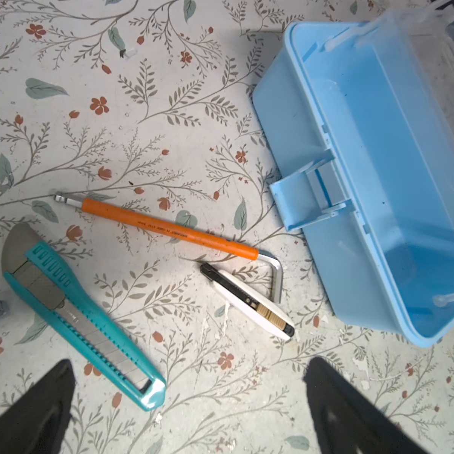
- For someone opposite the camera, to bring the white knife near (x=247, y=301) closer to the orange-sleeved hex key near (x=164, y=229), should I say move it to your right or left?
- right
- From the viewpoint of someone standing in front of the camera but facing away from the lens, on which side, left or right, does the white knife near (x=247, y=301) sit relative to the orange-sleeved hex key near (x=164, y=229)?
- right
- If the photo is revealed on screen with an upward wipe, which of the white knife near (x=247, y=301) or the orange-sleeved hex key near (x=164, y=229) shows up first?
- the white knife
